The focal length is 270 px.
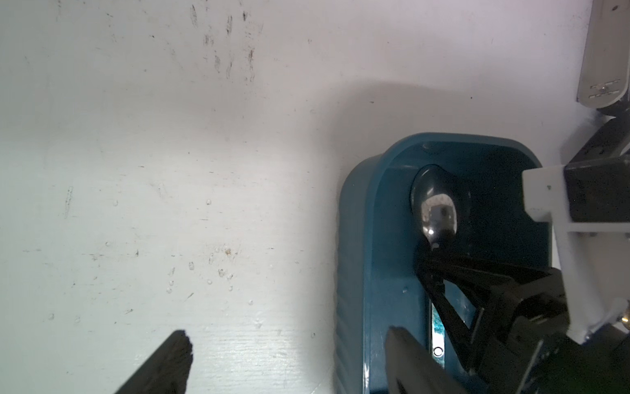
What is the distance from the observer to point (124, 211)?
0.177 meters

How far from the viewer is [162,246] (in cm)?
18.7

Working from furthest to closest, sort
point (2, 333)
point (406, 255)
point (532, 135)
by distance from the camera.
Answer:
point (532, 135) → point (406, 255) → point (2, 333)

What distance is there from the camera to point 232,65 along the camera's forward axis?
0.654ft

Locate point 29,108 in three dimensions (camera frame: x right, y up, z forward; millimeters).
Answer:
(-179, 52, 155)

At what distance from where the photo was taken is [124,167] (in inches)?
6.93

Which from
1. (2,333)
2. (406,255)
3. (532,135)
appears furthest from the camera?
(532,135)

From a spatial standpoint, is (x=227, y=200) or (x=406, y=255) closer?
(x=227, y=200)

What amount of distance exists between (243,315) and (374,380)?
13.3 cm

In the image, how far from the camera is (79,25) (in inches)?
6.41

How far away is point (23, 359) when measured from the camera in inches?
6.32

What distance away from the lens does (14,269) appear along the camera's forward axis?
0.156 m

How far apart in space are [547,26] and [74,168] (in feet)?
1.548

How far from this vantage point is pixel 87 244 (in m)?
0.170

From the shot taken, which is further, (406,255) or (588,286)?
(406,255)

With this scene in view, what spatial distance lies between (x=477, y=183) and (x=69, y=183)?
0.325 meters

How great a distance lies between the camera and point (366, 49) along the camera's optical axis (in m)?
0.240

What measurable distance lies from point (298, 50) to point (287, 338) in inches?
8.58

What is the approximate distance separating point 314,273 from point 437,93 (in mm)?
196

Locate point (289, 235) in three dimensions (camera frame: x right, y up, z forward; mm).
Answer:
(-22, -29, 221)

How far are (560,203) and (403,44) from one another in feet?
0.557

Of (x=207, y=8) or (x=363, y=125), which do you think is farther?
(x=363, y=125)

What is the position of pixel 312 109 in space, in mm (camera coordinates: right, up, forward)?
(-3, 68, 224)
